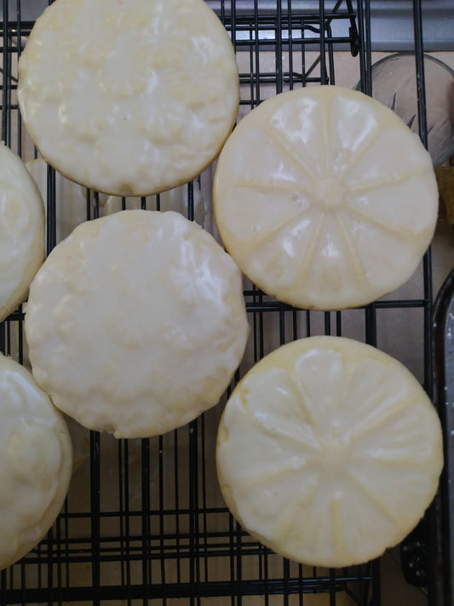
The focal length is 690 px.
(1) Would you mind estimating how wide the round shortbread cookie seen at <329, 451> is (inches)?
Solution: 2.9 inches
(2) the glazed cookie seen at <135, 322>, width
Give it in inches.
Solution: 3.0 inches
